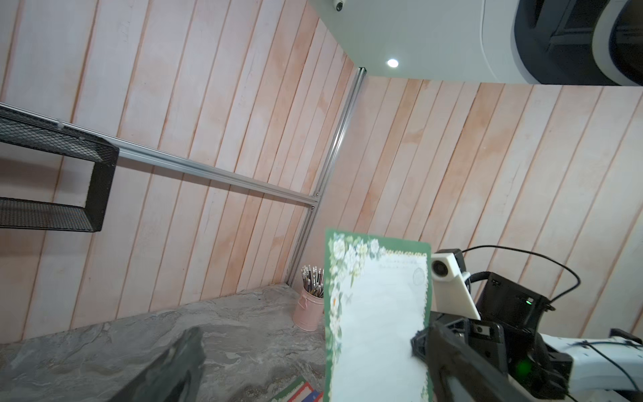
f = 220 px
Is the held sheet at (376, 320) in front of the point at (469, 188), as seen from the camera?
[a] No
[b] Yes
b
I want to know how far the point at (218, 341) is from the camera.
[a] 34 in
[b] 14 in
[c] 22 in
c
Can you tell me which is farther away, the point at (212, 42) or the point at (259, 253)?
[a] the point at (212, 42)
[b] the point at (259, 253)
b
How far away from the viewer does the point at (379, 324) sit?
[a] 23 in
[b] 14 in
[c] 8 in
c
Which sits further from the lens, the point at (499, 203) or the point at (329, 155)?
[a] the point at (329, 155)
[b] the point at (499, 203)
a
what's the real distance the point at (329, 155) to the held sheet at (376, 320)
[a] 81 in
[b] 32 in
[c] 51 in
b
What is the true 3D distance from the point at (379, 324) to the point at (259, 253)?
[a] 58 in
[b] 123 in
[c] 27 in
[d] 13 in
c
